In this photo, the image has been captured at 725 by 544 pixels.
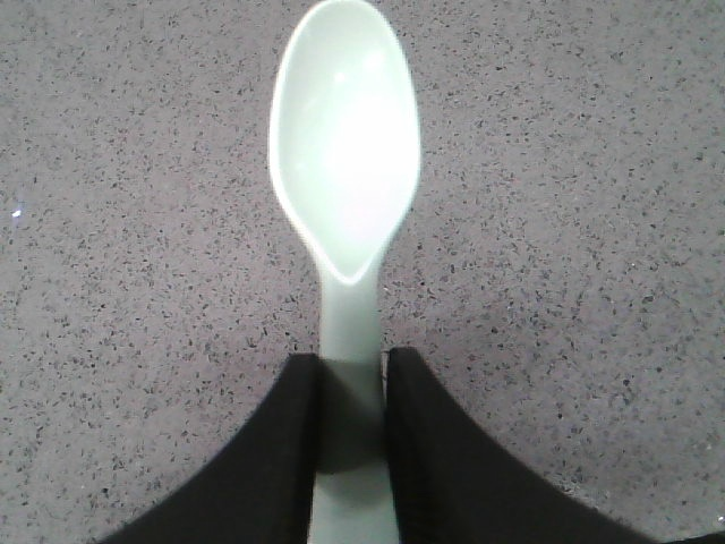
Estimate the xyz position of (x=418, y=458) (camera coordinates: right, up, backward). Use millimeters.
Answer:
(10, -30, -82)

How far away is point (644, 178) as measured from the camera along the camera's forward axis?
0.290m

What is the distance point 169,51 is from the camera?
353mm

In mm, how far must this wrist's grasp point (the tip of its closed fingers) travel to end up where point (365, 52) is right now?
72

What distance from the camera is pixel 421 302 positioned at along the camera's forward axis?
0.277 meters

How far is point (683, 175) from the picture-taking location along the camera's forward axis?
0.289 m

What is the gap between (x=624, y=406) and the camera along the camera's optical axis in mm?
251

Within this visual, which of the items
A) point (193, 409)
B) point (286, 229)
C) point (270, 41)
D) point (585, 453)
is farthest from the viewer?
point (270, 41)

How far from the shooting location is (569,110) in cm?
30.9

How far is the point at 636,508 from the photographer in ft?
0.775

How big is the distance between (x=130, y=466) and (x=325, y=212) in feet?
0.660

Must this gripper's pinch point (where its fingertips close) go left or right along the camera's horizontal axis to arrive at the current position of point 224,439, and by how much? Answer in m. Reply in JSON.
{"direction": "left", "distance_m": 0.058}

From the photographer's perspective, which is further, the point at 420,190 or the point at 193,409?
the point at 420,190

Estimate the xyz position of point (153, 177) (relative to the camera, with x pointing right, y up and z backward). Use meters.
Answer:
(-0.111, 0.041, -0.320)

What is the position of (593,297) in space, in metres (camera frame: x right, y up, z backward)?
(0.116, -0.023, -0.270)

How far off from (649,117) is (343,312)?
0.262 meters

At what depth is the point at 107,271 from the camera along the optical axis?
0.301m

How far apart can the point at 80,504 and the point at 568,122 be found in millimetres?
307

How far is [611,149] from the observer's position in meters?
0.298

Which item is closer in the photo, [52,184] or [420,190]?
[420,190]

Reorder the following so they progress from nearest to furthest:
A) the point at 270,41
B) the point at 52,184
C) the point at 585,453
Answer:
the point at 585,453
the point at 52,184
the point at 270,41

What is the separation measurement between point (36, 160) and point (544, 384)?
0.997 feet

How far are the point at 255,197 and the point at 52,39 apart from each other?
186 millimetres

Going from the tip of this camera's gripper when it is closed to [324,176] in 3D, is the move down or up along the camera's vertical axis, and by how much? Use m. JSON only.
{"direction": "up", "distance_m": 0.046}

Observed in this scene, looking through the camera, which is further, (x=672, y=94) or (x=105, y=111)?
(x=105, y=111)

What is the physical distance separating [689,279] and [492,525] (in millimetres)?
254

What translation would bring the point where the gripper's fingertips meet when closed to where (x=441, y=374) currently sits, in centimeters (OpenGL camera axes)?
(4.3, -2.9, -14.3)
